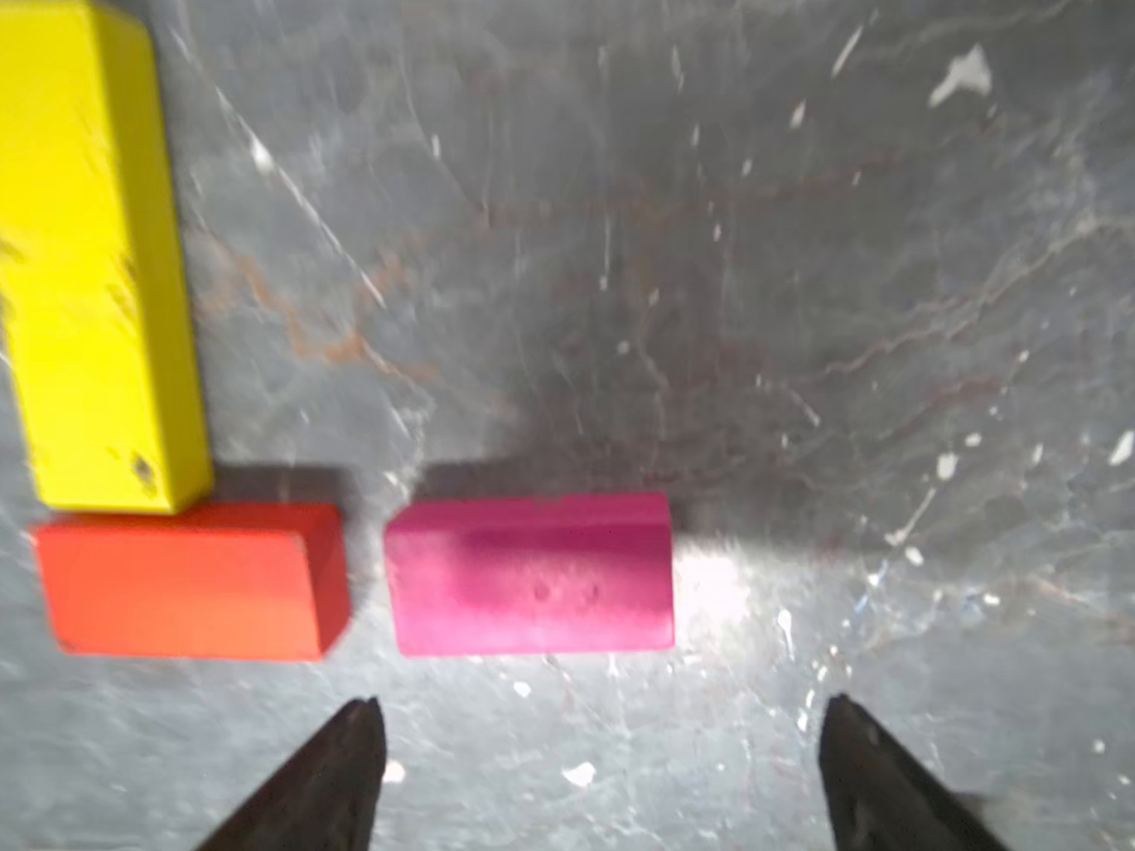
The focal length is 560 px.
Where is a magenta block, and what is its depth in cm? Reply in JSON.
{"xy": [515, 577], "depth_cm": 11.3}
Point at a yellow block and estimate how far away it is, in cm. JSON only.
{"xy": [45, 60], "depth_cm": 9.4}
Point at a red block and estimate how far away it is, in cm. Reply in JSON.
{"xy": [222, 581], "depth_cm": 11.5}
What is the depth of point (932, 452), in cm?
12.0
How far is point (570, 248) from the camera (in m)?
0.113
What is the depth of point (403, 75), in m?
0.106
